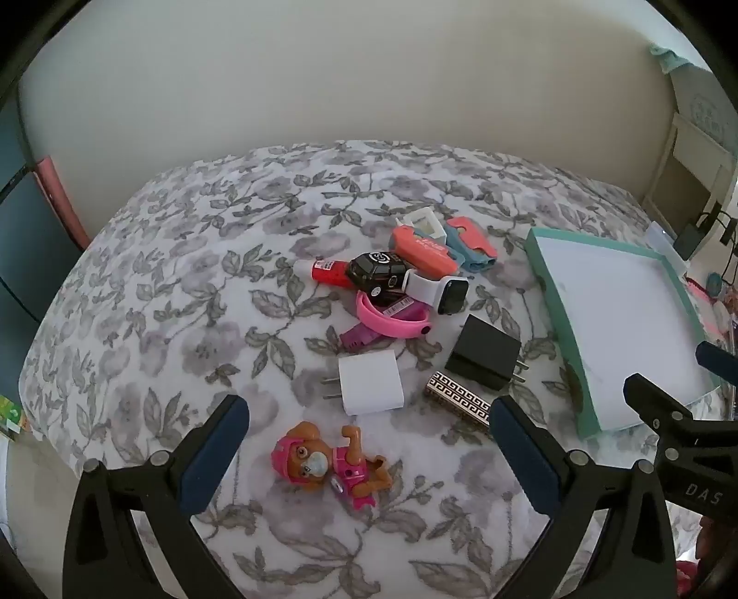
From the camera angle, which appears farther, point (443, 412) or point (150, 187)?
point (150, 187)

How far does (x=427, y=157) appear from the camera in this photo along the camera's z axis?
1.436 ft

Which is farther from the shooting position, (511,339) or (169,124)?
(169,124)

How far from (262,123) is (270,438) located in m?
0.638

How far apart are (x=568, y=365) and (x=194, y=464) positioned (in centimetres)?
27.0

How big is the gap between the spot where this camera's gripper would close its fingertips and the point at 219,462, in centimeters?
7.5

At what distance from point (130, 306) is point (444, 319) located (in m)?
0.396

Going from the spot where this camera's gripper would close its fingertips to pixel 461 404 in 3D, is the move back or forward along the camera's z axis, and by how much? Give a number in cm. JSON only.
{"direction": "forward", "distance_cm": 5.5}

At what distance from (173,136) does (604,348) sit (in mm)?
980

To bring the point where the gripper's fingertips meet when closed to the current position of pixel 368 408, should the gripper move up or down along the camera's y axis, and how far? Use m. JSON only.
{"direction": "down", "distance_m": 0.030}

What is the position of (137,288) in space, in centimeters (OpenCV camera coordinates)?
(-32.9, -4.0, 30.5)

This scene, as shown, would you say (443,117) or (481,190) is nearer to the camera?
(481,190)

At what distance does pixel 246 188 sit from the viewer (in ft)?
1.381

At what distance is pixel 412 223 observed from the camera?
297mm

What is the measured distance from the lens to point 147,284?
12.06 inches

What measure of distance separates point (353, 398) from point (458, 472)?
9.5 centimetres

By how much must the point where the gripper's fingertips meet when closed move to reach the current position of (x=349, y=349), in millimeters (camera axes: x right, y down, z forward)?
(-14, -8, 102)

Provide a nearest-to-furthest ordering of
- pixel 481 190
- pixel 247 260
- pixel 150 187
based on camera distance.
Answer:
1. pixel 247 260
2. pixel 481 190
3. pixel 150 187

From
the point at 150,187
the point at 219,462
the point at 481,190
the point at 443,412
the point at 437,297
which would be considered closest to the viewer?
the point at 219,462

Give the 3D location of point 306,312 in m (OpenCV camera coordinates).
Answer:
(-0.057, -0.004, 0.263)

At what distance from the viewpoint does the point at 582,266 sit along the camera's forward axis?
0.899 ft

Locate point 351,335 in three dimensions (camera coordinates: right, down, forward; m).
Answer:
(-0.014, 0.016, 0.236)

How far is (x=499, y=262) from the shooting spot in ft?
0.938

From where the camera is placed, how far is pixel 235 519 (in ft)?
0.515

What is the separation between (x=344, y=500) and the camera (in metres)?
0.169

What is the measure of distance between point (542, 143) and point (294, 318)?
60.5 cm

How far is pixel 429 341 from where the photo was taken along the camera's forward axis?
0.239m
